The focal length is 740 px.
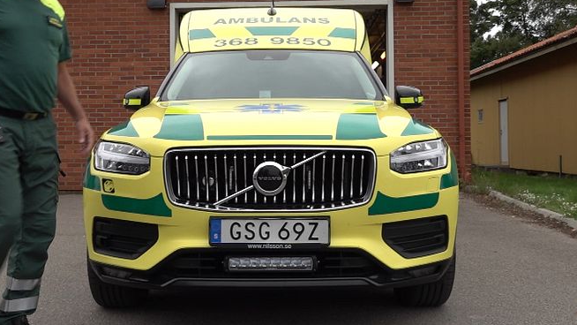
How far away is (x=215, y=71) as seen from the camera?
5.22 metres

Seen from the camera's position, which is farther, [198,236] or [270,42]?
[270,42]

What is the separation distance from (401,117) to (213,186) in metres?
1.25

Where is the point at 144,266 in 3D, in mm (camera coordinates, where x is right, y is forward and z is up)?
(-699, 3611, -501)

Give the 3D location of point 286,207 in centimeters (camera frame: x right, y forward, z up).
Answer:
(-1, 359, -22)

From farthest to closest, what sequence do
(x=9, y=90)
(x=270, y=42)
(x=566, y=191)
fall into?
1. (x=566, y=191)
2. (x=270, y=42)
3. (x=9, y=90)

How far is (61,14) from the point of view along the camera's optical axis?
368 centimetres

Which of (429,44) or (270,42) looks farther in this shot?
(429,44)

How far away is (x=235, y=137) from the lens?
364 cm

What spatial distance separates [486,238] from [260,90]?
3331 mm

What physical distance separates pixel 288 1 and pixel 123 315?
8.51m

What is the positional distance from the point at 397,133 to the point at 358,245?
634 mm

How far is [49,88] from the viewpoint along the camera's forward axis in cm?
351

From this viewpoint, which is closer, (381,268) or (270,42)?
(381,268)

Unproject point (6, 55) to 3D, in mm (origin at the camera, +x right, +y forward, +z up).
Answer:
(-1284, 3350, 488)

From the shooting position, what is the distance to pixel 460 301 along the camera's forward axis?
4655 millimetres

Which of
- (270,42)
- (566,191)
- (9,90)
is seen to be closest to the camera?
(9,90)

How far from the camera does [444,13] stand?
1190 centimetres

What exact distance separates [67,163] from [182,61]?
7065 mm

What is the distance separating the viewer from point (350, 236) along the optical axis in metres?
3.59

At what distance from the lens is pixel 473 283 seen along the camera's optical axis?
517cm

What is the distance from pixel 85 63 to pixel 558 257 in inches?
326

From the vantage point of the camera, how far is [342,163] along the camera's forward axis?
365 cm
